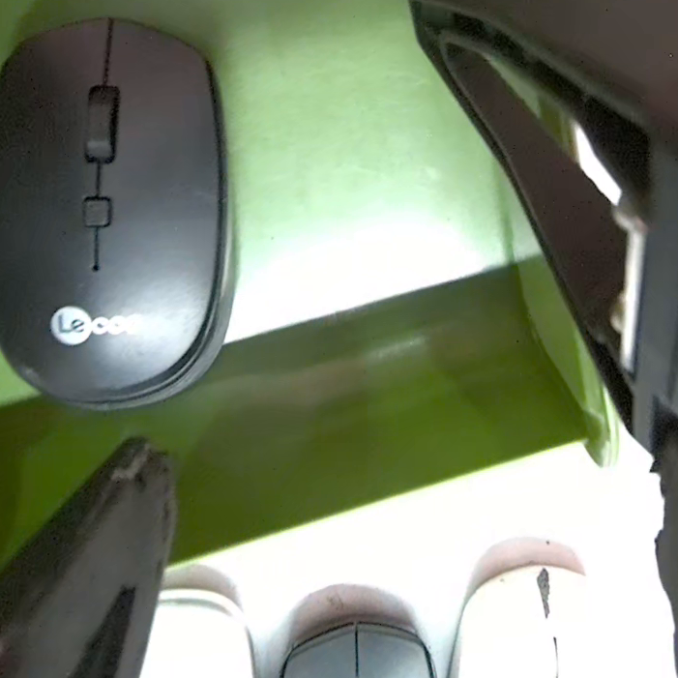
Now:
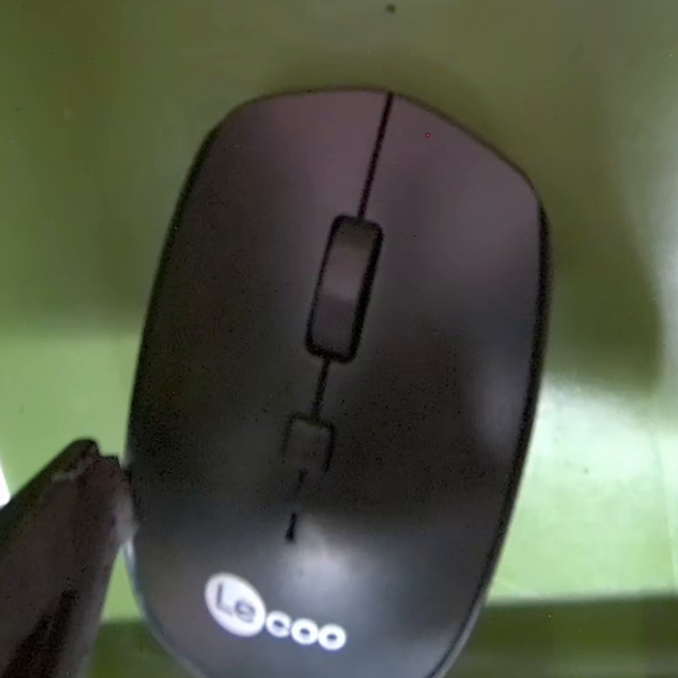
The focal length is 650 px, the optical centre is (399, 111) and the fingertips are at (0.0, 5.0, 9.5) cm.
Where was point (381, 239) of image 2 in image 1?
[119, 93]
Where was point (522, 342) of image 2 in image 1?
[212, 149]
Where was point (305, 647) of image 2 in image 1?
[117, 335]
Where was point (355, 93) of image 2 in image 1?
[90, 22]
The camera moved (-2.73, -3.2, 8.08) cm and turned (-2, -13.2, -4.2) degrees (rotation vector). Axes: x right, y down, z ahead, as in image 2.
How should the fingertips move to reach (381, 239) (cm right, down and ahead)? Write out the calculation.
In image 1: (119, 93)
Lens distortion: small
Without the rotation = (119, 93) rotated by (2, 13.2, 4.2) degrees = (285, 58)
Shift in y = 58 − 239 = -181 px
Pixels from centre = 58 − 111 = -53 px
Depth = (focal length × move down − pixels from centre × move ahead) / shift = (650 × (-3.2) − (-53) × 8.08) / (-181) = (-2080 − (-428.24)) / (-181) = -1651.76 / (-181) = 9.1 cm
Right of the camera = (x − centre x) × depth / focal length = (381 − 399) × 9.1 / 650 = -0.3 cm
Down from the camera = (y − centre y) × depth / focal length = (239 − 111) × 9.1 / 650 = 1.8 cm
From the fingertips = (right, down, depth) − fingertips = (-0.3, 1.8, 9.1) − (0.0, 5.0, 9.5) = (-0.3, -3.2, -0.4) cm
Between the fingers? no
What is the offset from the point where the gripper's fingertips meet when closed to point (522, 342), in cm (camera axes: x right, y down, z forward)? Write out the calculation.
In image 1: (212, 149)
Lens distortion: small
Without the rotation = (212, 149) rotated by (2, 13.2, 4.2) degrees = (365, 117)
Shift in y = 117 − 342 = -225 px
Pixels from centre = 117 − 111 = 6 px
Depth = (focal length × move down − pixels from centre × move ahead) / shift = (650 × (-3.2) − 6 × 8.08) / (-225) = (-2080 − 48.48) / (-225) = -2128.48 / (-225) = 9.5 cm
Right of the camera ≈ 1.8 cm
Down from the camera ≈ 3.2 cm
From the fingertips = (right, down, depth) − fingertips = (1.8, 3.2, 9.5) − (0.0, 5.0, 9.5) = (1.8, -1.8, 0.0) cm
Between the fingers? maybe
